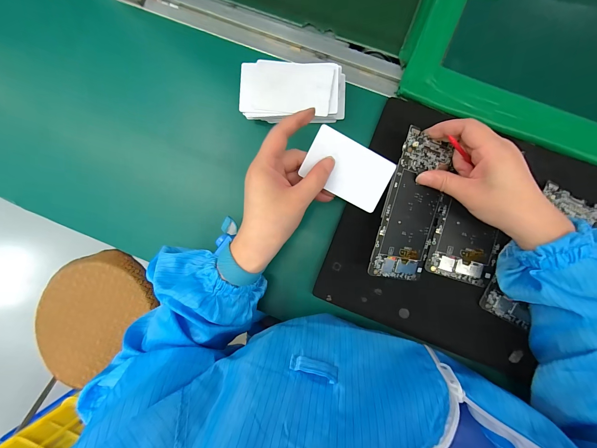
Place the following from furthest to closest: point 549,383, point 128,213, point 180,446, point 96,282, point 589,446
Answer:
point 96,282
point 128,213
point 549,383
point 589,446
point 180,446

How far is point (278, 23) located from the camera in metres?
0.337

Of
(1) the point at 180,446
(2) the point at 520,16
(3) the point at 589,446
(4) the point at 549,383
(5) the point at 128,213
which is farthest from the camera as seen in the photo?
(5) the point at 128,213

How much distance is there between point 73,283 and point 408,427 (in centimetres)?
73.3

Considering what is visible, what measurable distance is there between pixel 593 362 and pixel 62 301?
88.4cm

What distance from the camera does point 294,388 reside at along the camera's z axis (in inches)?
7.93

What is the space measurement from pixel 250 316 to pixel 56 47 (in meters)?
0.466

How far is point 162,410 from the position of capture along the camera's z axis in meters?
0.177

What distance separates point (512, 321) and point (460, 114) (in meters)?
0.239

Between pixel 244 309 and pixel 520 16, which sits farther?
pixel 520 16

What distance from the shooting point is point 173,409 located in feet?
0.588

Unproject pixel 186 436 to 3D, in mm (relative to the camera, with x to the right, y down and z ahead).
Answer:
(-72, 136, 171)

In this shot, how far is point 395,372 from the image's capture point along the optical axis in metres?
0.226

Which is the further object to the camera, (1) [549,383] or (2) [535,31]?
(2) [535,31]

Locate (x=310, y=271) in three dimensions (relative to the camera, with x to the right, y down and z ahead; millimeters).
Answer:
(15, 60, 336)

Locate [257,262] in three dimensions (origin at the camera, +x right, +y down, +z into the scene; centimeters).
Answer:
(-3.7, 3.4, 24.0)

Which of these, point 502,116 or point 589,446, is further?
point 502,116

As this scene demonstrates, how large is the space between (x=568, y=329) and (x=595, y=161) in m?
0.189

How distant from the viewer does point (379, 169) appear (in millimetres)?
270

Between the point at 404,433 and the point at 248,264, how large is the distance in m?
0.168

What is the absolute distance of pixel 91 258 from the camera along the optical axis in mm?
637

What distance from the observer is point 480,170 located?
24.4 cm

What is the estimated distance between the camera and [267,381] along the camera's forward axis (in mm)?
201
